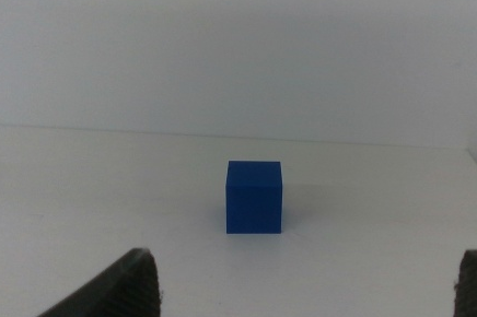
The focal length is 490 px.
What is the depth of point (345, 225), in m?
0.476
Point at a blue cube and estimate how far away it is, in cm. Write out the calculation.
Pixel: (253, 198)
Endpoints: (254, 161), (254, 233)
Apparent span = 233 - 161 = 72 px
Physical span: about 6.8 cm
Distance = focal length * physical span / apparent span = 490 * 6.8 / 72 = 46.3 cm
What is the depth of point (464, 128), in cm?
64.6
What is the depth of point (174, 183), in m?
0.543
